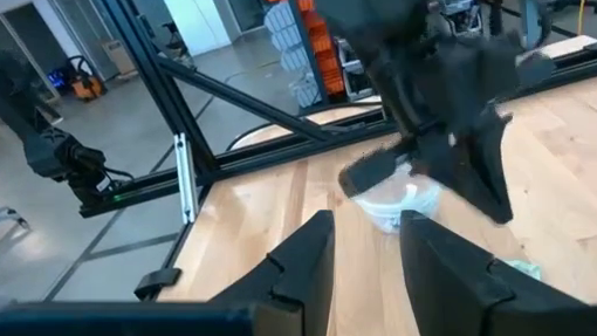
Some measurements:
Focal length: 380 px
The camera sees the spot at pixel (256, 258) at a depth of 47.3 cm.
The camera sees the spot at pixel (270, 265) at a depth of 7.2 cm.
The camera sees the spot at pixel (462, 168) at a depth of 27.0 cm.
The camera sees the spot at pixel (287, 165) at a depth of 65.2 cm.
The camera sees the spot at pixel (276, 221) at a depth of 52.5 cm.
